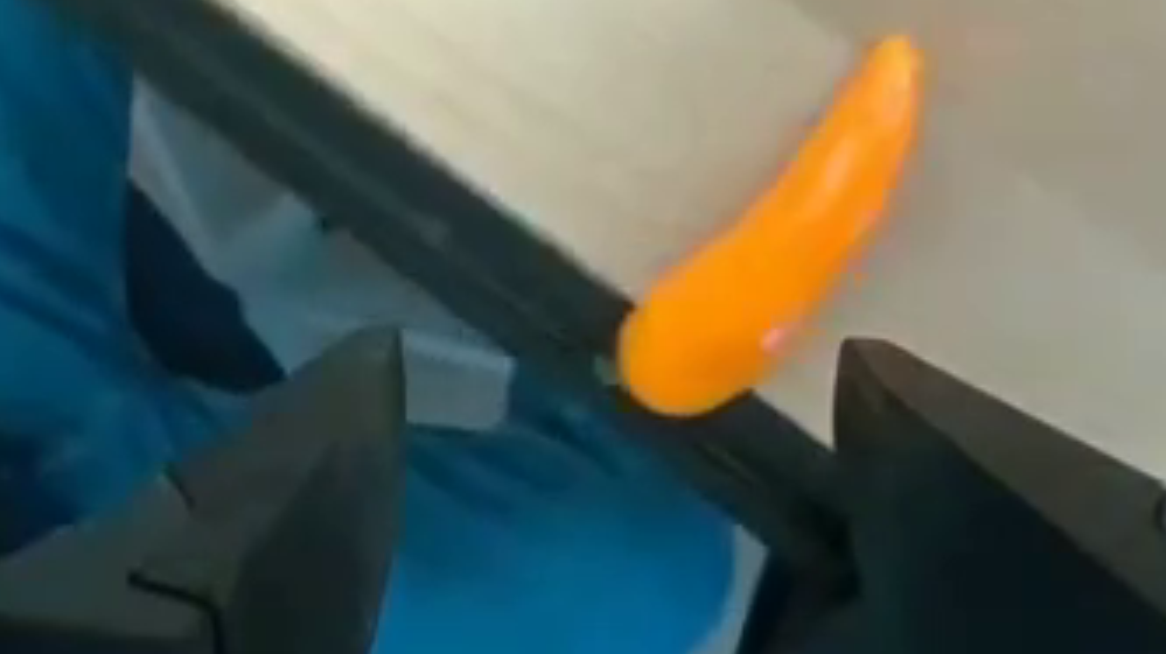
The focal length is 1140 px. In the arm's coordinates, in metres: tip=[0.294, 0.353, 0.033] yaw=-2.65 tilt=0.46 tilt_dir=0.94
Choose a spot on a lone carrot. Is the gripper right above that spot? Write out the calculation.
Lone carrot: at (775, 232)
Going straight down, the gripper lands at: (709, 244)
Gap right in the picture: about 0.007 m
Gap up in the picture: about 0.002 m
Picture right, in the arm's axes = (cos(yaw), sin(yaw)) = (cos(-2.65), sin(-2.65)) = (-0.882, -0.472)
Picture up, in the arm's axes = (-sin(yaw), cos(yaw)) = (0.472, -0.882)
Move = gap right * picture right + gap up * picture up = 0.007 * (-0.882, -0.472) + 0.002 * (0.472, -0.882) = (-0.005, -0.005) m
New position = tip + move = (0.294, 0.353) + (-0.005, -0.005) = (0.289, 0.348) m
Length of the move = sqrt((-0.005)^2 + (-0.005)^2) = 0.007 m
Lined up (within 0.02 m)? 0.007 < 0.02, so yes
